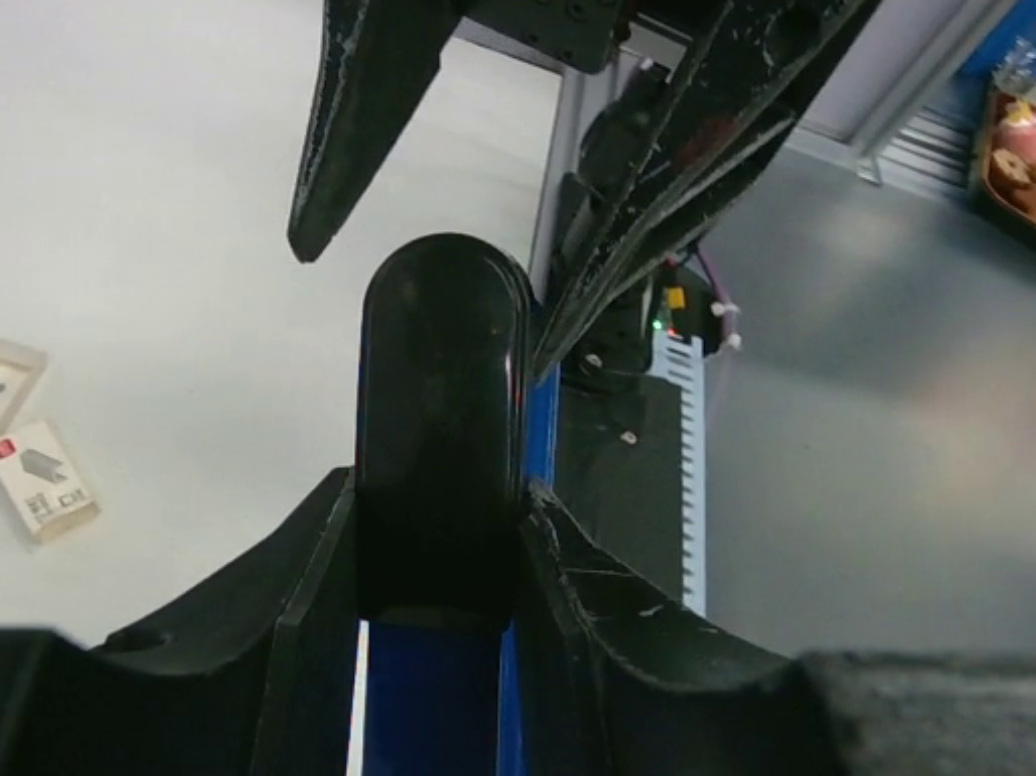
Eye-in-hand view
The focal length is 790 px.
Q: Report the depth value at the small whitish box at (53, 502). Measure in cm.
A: approximately 35.6 cm
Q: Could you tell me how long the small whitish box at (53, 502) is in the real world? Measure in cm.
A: approximately 5.4 cm
